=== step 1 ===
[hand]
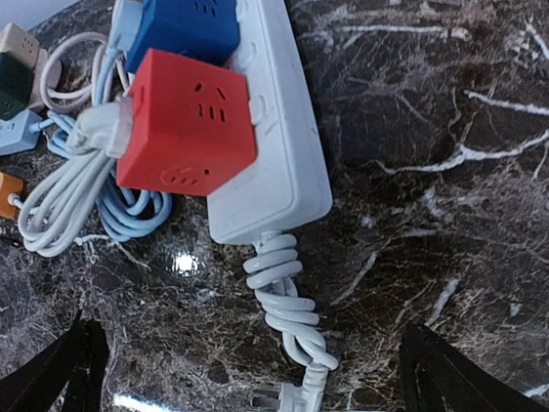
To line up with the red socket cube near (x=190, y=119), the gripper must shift left.
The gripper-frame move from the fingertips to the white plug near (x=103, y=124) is 0.083 meters left, 0.043 meters up and 0.095 meters forward.
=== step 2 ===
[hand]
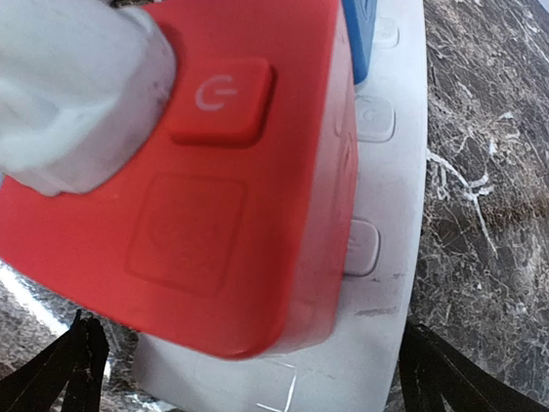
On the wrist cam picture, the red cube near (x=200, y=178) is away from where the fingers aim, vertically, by 0.071 meters up.
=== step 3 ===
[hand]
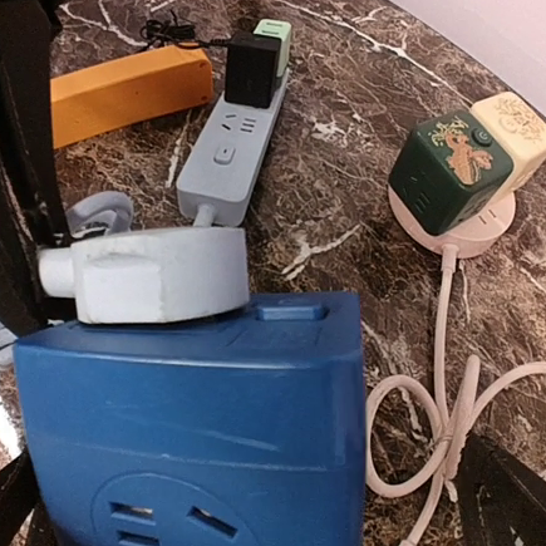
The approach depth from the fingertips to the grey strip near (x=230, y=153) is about 0.224 meters.
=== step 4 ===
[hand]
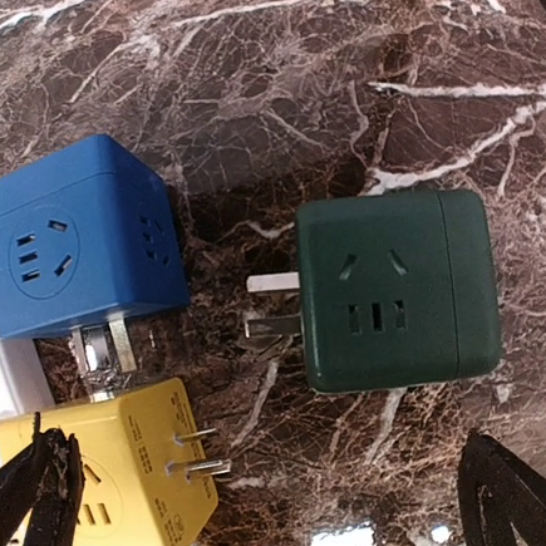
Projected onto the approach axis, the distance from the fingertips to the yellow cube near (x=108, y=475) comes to 0.009 meters.
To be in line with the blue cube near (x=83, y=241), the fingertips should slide 0.062 meters left.
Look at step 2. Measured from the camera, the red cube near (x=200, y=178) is 0.037 meters away.
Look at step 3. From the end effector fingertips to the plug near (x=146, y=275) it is 0.058 meters.
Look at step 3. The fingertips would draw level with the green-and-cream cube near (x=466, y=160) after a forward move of 0.176 meters.
